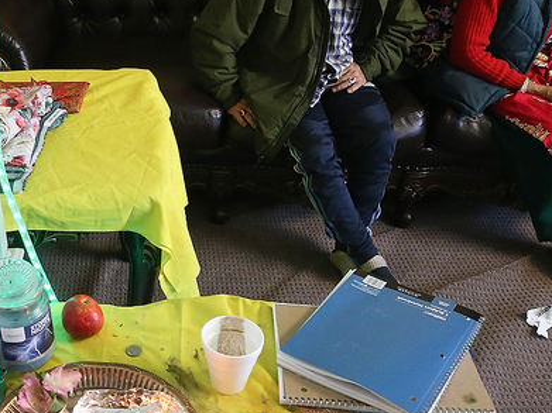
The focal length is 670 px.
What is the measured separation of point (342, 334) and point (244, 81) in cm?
136

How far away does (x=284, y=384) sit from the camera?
0.91m

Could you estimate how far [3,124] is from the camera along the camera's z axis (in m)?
1.22

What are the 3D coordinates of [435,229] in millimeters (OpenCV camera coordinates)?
(537, 83, 2589)

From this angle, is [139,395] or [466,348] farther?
[466,348]

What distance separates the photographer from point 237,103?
2.22 m

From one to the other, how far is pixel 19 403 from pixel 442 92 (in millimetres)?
1915

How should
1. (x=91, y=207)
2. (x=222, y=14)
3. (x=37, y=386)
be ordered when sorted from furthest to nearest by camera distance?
1. (x=222, y=14)
2. (x=91, y=207)
3. (x=37, y=386)

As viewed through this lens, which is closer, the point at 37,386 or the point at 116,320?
the point at 37,386

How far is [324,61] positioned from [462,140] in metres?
0.56

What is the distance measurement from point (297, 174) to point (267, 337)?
1.39 metres

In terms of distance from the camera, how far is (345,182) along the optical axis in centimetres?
225

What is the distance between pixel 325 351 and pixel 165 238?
437 mm

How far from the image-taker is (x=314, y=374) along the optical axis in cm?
93

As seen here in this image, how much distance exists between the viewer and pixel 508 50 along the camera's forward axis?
94.8 inches

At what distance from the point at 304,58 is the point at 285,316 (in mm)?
1298

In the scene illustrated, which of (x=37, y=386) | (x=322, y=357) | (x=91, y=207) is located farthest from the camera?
(x=91, y=207)

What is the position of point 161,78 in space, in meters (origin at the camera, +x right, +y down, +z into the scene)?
(-0.40, -0.45, 2.30)

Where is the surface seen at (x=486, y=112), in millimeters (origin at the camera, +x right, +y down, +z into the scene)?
(659, -311, 2442)

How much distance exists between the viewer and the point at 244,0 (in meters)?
2.10

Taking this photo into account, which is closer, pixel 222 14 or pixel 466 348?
pixel 466 348

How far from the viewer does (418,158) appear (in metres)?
2.45

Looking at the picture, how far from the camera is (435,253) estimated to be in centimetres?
247
